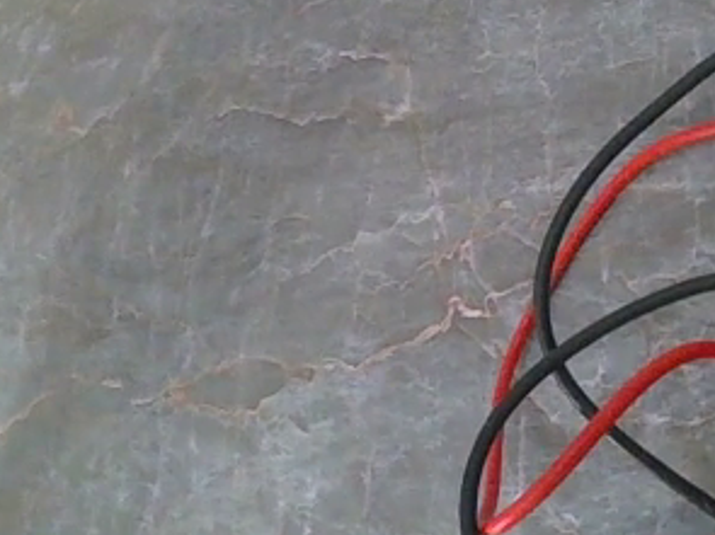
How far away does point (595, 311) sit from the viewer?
20.9 cm

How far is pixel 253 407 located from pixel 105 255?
0.405ft

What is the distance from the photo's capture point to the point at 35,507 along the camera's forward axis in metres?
0.38

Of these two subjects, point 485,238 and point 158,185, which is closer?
point 485,238

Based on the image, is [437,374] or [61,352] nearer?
[437,374]

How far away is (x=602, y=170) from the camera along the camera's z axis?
21.3 cm

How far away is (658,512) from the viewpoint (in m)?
0.18

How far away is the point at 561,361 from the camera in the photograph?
174 millimetres

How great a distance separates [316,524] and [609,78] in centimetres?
14.1

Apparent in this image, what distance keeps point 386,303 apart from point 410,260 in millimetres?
14

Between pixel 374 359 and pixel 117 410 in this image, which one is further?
pixel 117 410

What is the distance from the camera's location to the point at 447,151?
0.26m

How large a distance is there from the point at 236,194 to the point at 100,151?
10.7cm

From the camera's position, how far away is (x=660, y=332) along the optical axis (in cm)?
19.5

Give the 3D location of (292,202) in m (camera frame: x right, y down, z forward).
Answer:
(-0.020, -0.020, 0.305)

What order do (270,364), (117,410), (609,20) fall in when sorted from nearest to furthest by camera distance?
(609,20), (270,364), (117,410)

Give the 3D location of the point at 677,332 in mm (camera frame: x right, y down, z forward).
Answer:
(67, 14, 192)

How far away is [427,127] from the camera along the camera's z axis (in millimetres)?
266

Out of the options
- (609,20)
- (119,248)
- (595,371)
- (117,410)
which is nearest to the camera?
(595,371)

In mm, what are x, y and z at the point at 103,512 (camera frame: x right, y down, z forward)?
(-87, 85, 343)

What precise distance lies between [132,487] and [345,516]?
10.8 centimetres

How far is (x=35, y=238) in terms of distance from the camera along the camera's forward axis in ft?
1.44

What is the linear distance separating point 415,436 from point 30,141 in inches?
11.75
